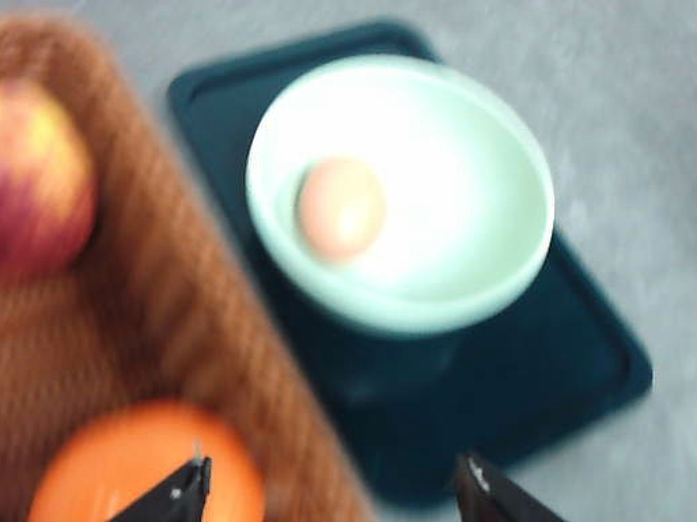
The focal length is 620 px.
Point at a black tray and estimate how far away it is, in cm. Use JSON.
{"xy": [567, 369], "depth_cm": 31.6}
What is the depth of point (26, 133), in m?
0.227
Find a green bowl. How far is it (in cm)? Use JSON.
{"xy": [465, 204], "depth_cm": 32.4}
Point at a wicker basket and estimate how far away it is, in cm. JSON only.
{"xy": [161, 313], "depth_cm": 26.3}
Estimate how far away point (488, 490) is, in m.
0.109
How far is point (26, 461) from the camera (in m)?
0.248
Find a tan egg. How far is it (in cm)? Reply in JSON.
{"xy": [343, 207], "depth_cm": 29.5}
